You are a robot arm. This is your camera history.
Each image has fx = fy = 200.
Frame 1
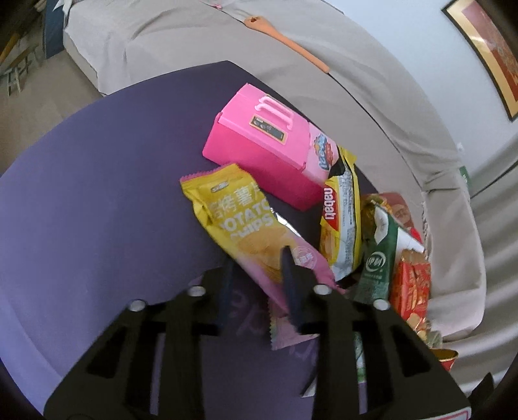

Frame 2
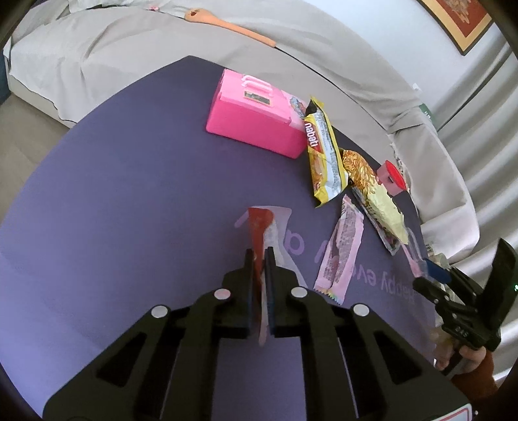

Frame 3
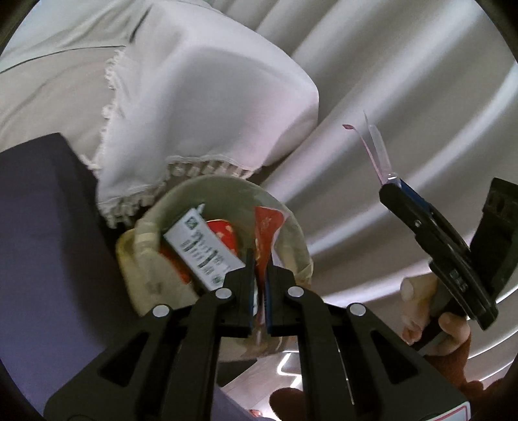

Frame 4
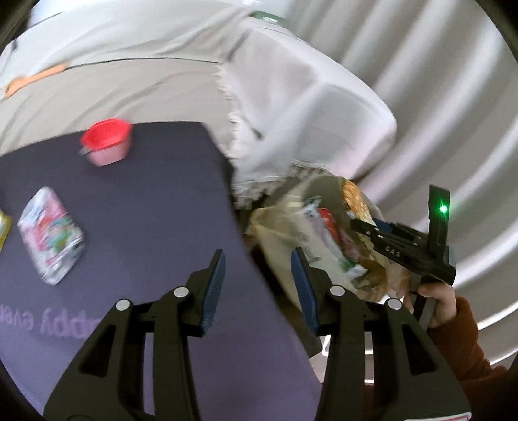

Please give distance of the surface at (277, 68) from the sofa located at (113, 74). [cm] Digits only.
46.4

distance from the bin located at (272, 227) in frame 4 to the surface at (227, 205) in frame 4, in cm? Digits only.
8.6

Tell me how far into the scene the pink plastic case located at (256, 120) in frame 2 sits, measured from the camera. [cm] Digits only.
17.2

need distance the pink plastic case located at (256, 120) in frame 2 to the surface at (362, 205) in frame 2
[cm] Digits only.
17.1

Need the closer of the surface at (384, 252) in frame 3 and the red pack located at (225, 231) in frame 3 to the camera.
red pack located at (225, 231) in frame 3

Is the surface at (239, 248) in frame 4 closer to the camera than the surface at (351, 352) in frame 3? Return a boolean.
false

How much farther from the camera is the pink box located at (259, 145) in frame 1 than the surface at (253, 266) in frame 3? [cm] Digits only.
3.5

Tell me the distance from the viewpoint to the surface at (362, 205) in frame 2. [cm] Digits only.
23.8

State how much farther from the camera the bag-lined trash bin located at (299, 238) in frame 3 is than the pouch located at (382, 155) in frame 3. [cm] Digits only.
11.7

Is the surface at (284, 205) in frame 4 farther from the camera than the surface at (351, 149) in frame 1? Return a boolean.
false

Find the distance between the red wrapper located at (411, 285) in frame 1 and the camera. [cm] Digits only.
9.7

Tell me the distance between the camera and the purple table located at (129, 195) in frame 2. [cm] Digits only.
11.5

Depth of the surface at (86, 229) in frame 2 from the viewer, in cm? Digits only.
8.9

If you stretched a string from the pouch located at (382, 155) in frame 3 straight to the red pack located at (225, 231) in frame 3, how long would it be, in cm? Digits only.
22.1

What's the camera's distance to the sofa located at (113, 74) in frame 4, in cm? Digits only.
36.3

